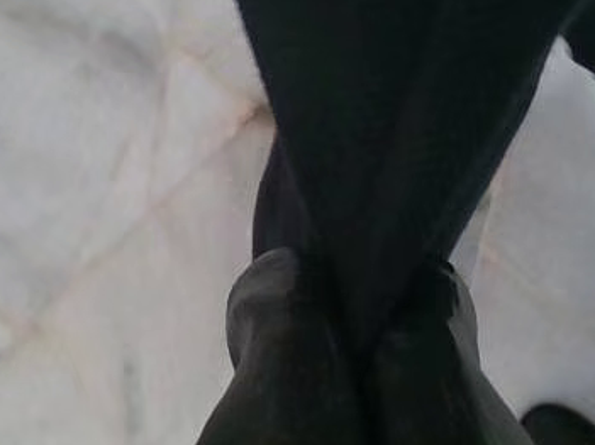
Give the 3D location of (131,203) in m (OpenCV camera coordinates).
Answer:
(-0.185, -0.019, 0.757)

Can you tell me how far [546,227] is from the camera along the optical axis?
642 mm

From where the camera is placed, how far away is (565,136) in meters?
0.655

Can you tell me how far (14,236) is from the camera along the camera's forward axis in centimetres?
78.8

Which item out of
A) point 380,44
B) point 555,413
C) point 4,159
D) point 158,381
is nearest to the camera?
point 380,44

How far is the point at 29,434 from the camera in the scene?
0.747 metres

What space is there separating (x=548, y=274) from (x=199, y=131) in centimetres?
39.2

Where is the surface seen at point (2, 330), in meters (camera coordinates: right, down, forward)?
(-0.343, 0.127, 0.774)

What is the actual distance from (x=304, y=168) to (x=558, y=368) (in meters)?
0.608

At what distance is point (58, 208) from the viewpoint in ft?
2.556

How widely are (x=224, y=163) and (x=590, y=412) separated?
43.8 centimetres

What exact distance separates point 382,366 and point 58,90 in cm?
81.3

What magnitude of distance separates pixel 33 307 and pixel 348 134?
0.771 metres

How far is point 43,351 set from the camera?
0.757 metres

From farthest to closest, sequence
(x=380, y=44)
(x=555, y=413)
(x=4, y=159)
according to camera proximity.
(x=4, y=159), (x=555, y=413), (x=380, y=44)

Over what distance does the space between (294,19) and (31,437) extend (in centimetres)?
78.5

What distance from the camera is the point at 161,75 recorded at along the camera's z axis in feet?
2.539

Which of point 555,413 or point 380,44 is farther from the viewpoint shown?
point 555,413

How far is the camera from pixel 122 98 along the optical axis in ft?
2.564

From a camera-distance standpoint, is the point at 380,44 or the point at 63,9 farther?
the point at 63,9

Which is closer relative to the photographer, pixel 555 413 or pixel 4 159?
pixel 555 413

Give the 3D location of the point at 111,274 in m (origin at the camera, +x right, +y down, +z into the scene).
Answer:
(-0.207, 0.060, 0.750)

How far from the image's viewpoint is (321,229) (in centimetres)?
7.3
